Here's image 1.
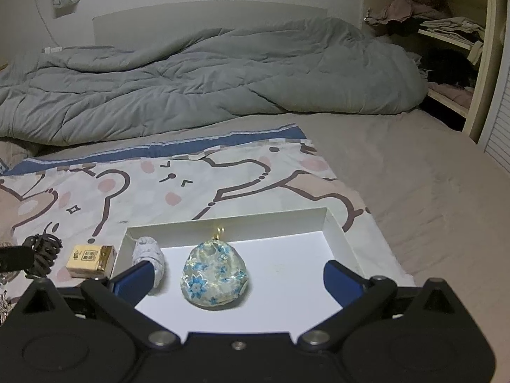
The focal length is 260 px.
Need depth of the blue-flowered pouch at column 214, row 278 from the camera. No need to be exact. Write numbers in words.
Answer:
three hundred twenty-one millimetres
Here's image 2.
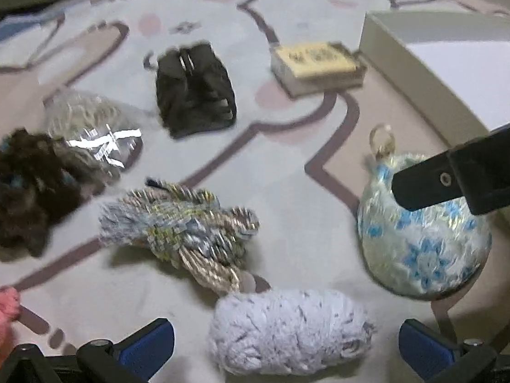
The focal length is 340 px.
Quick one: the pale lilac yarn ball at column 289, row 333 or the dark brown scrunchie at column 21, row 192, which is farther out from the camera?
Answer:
the dark brown scrunchie
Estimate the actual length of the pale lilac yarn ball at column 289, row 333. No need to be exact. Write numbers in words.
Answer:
eighty-one millimetres
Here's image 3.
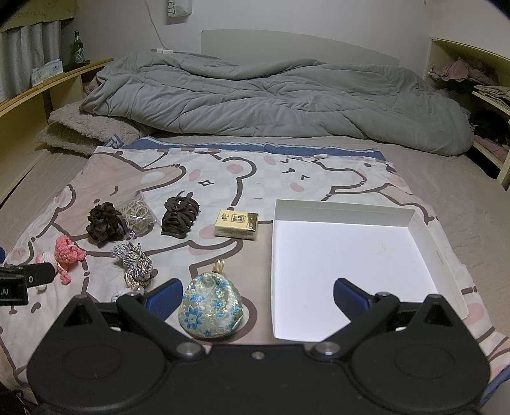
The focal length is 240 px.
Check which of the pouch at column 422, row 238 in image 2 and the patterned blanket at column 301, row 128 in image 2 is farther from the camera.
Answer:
the patterned blanket
